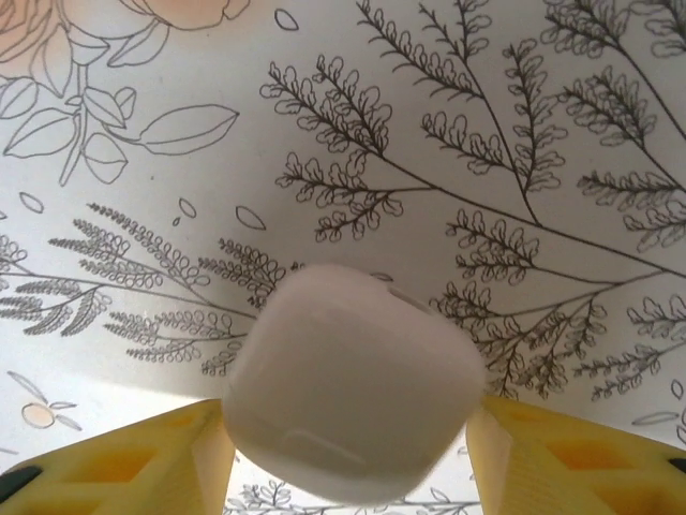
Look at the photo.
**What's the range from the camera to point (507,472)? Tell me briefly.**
2.9 in or so.

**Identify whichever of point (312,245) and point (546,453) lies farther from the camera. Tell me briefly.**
The more distant is point (312,245).

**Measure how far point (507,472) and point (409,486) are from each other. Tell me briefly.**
About 0.7 in apart.

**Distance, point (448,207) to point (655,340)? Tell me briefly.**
The distance is about 2.1 in.

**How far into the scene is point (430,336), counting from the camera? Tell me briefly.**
Depth: 2.9 in.

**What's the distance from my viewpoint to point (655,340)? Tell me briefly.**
I'd say 3.4 in.

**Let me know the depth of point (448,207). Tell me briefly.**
Its depth is about 3.2 in.

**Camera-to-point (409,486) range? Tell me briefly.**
That's 3.1 in.

